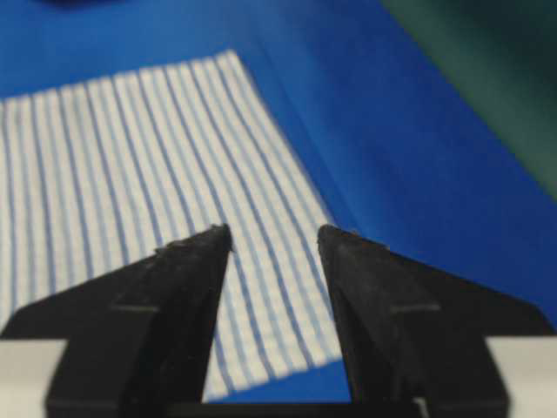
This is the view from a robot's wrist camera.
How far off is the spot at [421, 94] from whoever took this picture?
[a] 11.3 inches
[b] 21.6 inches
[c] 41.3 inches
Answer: b
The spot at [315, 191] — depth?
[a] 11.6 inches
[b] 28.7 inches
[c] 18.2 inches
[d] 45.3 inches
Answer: c
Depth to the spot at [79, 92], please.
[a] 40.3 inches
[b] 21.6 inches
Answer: b
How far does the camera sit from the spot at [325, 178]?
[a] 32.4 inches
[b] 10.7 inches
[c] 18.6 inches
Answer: c
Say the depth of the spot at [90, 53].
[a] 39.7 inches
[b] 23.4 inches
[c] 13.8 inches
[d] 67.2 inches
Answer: b
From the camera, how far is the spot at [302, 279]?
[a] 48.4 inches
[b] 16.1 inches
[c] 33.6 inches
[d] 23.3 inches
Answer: b
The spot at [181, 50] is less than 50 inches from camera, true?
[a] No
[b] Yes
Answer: b
